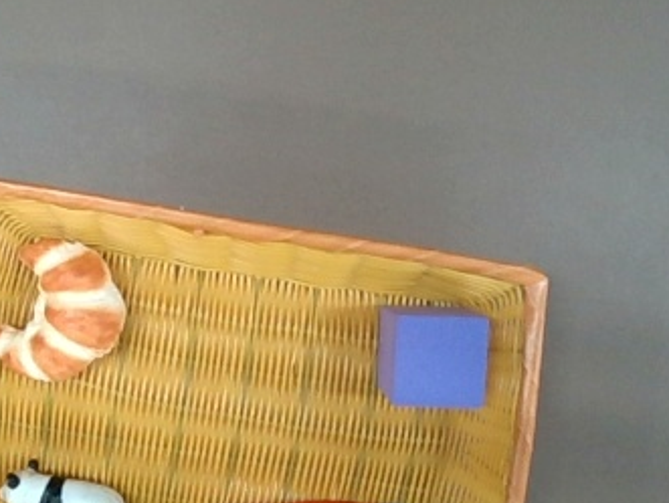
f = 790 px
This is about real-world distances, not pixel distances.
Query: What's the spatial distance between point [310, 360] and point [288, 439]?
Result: 6.0 cm
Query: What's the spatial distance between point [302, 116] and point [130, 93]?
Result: 12.6 cm
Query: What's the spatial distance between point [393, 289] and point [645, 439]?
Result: 22.7 cm
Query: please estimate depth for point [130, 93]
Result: 55.6 cm
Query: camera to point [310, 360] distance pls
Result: 57.4 cm
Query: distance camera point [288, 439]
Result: 57.3 cm
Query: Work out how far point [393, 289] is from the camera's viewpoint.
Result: 56.9 cm
